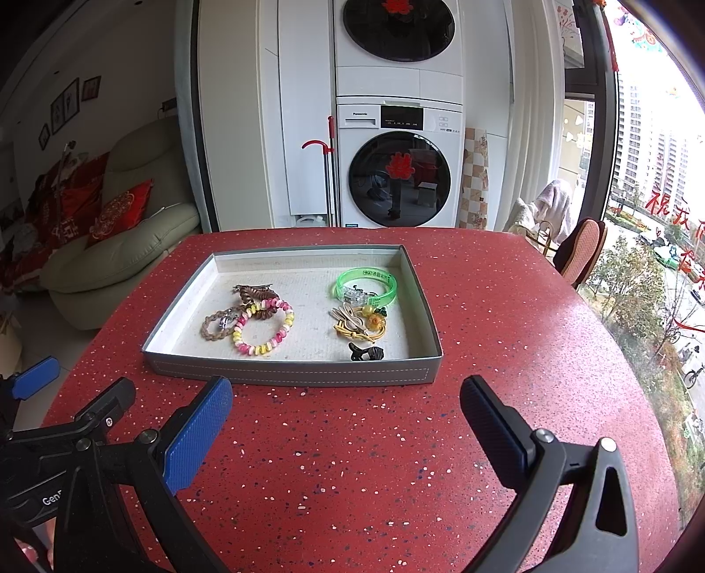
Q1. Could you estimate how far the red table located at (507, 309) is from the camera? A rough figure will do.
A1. approx. 310 millimeters

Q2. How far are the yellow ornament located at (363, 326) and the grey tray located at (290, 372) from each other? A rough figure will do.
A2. approx. 93 millimeters

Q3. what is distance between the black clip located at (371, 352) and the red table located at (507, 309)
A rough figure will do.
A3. approx. 204 millimeters

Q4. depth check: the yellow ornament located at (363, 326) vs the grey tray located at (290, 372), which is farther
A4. the yellow ornament

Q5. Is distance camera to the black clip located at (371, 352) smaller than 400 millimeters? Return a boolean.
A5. true

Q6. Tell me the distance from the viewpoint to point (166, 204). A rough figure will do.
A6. approx. 1125 millimeters

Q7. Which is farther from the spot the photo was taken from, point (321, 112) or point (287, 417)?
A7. point (321, 112)

